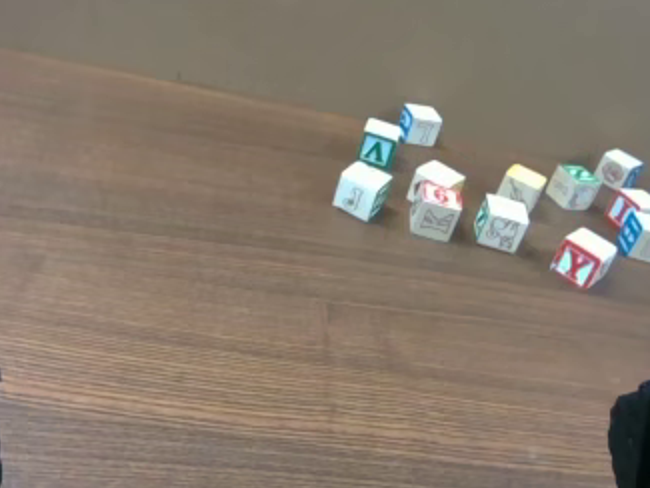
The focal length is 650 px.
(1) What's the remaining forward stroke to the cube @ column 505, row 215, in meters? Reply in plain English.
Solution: The forward offset of the cube @ column 505, row 215 from the gripper's fingertips along the gripper's pointing direction is 0.355 m.
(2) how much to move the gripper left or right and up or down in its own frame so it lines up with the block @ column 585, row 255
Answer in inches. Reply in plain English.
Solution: Aligning the claw with the block @ column 585, row 255 in the tool frame takes 7.6 in right and 7.0 in down.
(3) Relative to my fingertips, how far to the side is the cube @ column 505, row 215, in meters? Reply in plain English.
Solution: In the left-right direction, the cube @ column 505, row 215 is displaced from the claw by 0.140 m right.
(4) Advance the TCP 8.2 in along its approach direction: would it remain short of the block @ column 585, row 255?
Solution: yes
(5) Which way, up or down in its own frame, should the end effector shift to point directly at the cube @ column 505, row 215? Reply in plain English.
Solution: To aim directly at the cube @ column 505, row 215, the end effector must shift, in its own frame, down.
